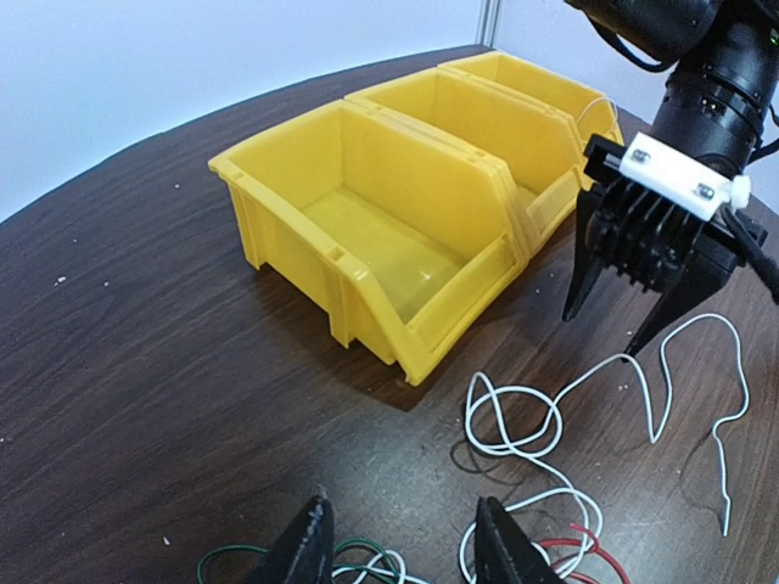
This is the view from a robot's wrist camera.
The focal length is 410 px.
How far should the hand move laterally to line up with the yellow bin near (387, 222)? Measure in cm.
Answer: Left: 1.3 cm.
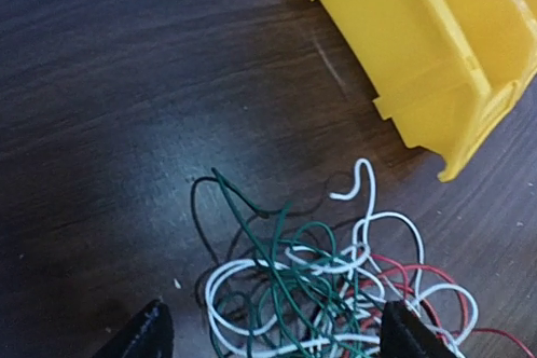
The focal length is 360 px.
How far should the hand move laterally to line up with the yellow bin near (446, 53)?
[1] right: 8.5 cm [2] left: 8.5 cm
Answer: 1
